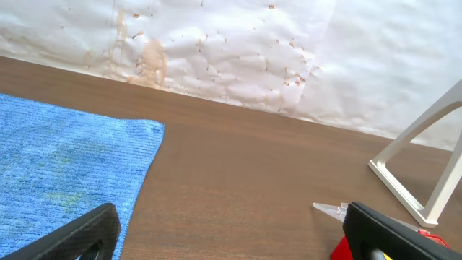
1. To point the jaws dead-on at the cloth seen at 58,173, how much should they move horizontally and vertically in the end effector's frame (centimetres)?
left 21.9 cm, down 10.3 cm
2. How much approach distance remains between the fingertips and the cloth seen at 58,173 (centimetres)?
15.1 cm
